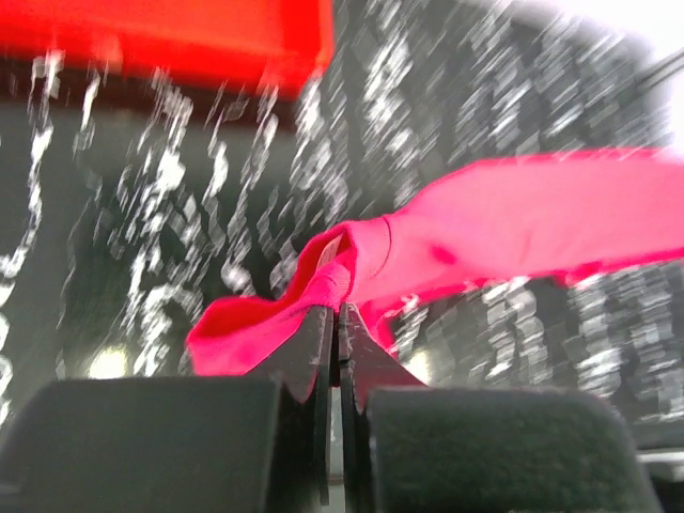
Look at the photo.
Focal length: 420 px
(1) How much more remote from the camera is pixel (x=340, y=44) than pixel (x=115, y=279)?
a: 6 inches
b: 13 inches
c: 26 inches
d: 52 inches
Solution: a
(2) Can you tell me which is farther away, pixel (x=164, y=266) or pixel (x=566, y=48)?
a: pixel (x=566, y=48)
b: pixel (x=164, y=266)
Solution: a
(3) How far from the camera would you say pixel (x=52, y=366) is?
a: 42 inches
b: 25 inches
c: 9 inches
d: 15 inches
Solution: d
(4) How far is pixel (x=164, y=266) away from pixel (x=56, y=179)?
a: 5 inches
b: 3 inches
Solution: a
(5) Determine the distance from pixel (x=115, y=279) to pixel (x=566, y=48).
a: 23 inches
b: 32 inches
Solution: b
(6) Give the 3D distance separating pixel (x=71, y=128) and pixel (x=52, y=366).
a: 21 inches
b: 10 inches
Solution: b
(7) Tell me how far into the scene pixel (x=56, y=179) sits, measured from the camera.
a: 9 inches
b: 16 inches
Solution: b
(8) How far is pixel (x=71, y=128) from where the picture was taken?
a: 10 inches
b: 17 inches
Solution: b
